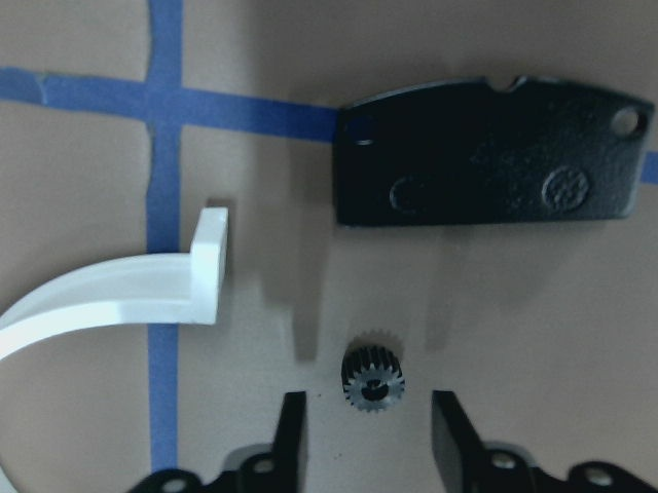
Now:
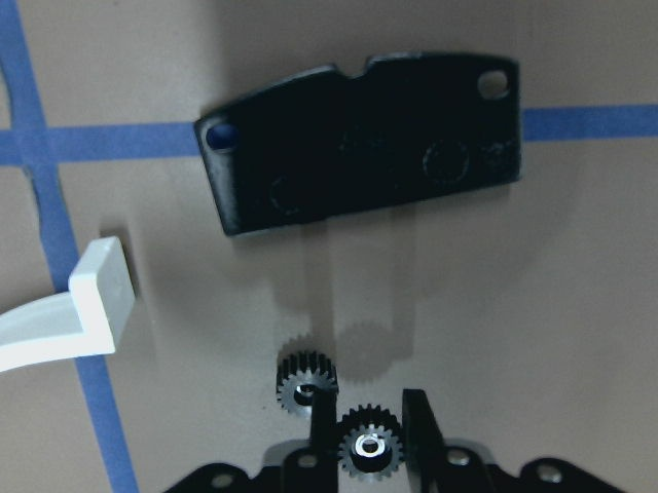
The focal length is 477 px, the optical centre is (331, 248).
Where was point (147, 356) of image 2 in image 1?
[221, 329]
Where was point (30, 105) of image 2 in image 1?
[170, 61]
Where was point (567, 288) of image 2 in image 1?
[631, 324]
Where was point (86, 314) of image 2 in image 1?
[199, 283]
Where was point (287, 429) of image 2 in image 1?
[339, 421]
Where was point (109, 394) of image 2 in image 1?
[173, 361]
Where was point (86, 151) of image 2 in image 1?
[215, 118]
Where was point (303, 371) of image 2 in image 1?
[376, 367]
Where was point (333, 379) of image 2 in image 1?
[402, 378]
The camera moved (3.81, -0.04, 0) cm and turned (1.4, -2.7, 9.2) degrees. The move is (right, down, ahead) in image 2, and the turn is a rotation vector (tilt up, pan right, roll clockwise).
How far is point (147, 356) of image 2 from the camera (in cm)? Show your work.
Match in image 1: (221, 329)
Lens distortion: small
With the camera's turn undone = (221, 329) rotated by (-1.4, 2.7, -9.2) degrees = (259, 355)
Shift in x = 259 − 147 = 112 px
Pixels from centre = 259 − 331 = -72 px
Depth = (focal length × move right − pixels from centre × move ahead) / shift = (477 × 3.81 − (-72) × 0) / 112 = (1817.37 − 0) / 112 = 1817.37 / 112 = 16.2 cm
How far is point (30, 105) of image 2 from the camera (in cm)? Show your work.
Match in image 1: (170, 61)
Lens distortion: small
With the camera's turn undone = (170, 61) rotated by (-1.4, 2.7, -9.2) degrees = (170, 103)
Shift in x = 170 − 30 = 140 px
Pixels from centre = 170 − 331 = -161 px
Depth = (focal length × move right − pixels from centre × move ahead) / shift = (477 × 3.81 − (-161) × 0) / 140 = (1817.37 − 0) / 140 = 1817.37 / 140 = 13.0 cm
